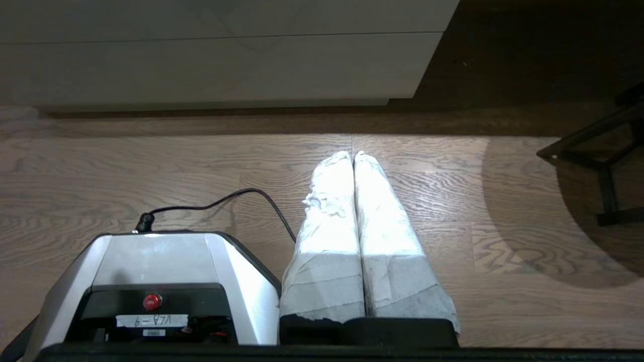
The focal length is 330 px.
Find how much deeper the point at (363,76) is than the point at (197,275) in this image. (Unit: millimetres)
138 mm

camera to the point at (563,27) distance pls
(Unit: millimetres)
944 mm

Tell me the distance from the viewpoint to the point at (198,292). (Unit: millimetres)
581 mm

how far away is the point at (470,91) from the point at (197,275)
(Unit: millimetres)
837 mm

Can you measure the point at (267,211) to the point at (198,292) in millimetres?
317 mm

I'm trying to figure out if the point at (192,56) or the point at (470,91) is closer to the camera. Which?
The point at (192,56)

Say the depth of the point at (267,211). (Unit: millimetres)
865 mm

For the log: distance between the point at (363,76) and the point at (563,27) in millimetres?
693 mm

